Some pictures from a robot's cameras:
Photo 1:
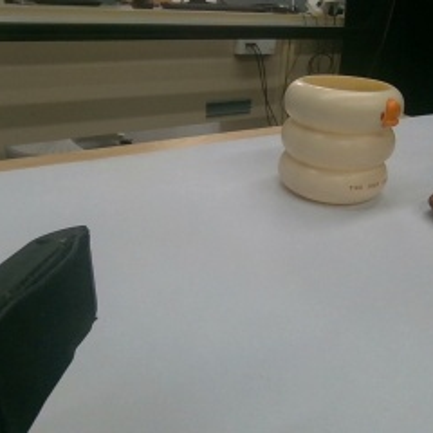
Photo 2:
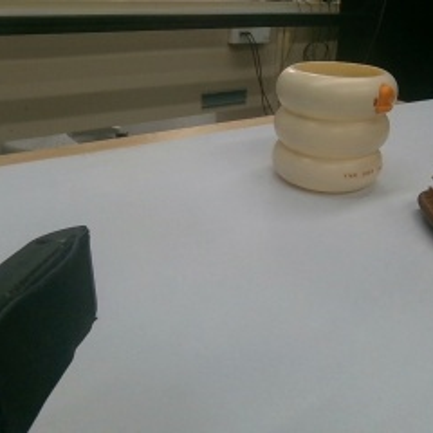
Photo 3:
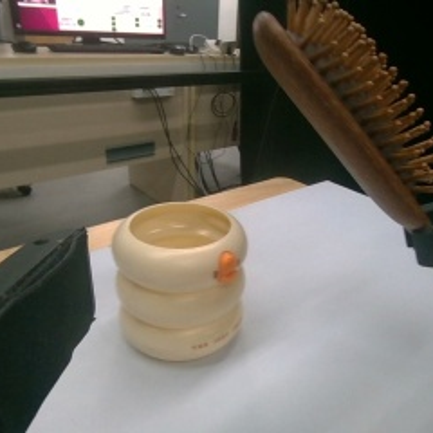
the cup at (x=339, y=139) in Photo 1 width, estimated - 9.6 cm
